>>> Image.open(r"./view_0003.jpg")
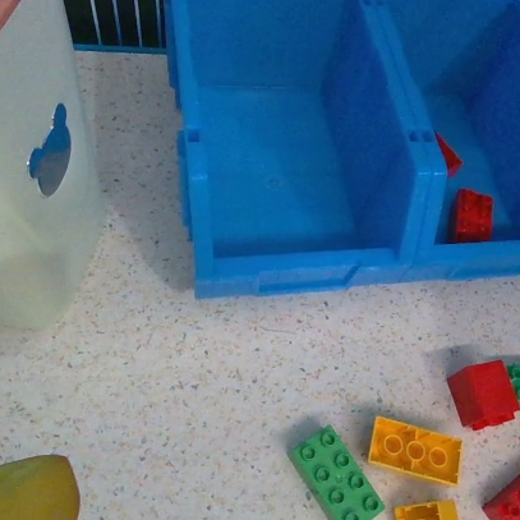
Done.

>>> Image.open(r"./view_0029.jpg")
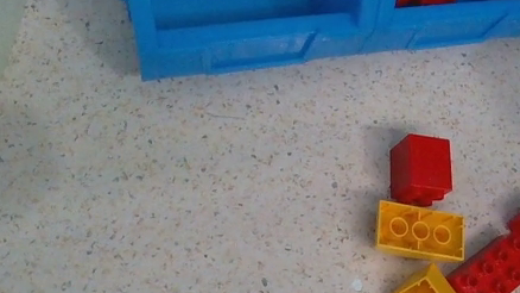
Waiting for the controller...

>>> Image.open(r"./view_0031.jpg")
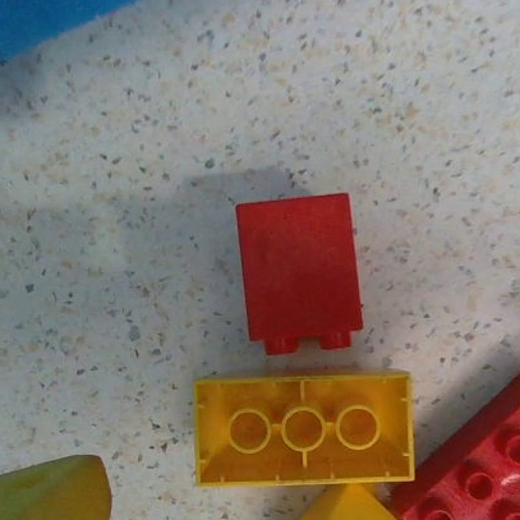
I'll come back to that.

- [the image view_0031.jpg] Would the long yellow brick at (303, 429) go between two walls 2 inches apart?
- Yes
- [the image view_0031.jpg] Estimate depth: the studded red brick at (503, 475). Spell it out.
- Six inches
